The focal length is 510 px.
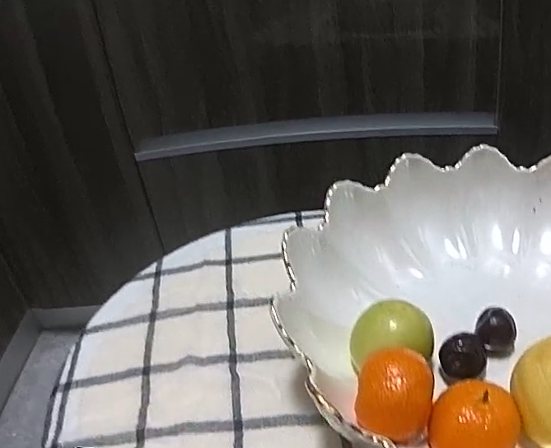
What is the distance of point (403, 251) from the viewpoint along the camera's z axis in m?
0.357

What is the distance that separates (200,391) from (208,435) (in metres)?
0.035

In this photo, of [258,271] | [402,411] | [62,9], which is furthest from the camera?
[62,9]

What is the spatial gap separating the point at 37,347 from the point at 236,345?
940 millimetres

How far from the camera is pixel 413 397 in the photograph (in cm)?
21.5

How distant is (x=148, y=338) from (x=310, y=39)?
1.693ft

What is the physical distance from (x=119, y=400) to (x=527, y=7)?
0.712 meters

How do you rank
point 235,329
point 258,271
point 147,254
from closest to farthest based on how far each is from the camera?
point 235,329, point 258,271, point 147,254

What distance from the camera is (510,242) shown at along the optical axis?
0.358 metres

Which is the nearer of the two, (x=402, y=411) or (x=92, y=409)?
(x=402, y=411)

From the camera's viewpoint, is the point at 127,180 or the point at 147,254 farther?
the point at 147,254

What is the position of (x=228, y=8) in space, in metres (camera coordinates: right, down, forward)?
(-0.072, -0.314, 0.689)

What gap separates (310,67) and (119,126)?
0.320 metres

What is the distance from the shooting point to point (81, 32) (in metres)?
0.714

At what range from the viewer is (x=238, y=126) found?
792 millimetres

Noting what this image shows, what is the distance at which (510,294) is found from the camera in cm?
32.7

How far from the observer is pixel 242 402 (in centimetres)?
29.3

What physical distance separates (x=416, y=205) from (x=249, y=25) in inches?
18.05

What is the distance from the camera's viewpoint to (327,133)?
77.6 cm

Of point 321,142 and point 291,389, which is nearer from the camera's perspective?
point 291,389

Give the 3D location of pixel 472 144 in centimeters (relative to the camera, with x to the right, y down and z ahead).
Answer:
(30.6, -13.4, 75.6)

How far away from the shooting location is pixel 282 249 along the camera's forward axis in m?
0.303

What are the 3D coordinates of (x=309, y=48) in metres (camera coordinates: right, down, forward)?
(0.045, -0.260, 0.714)
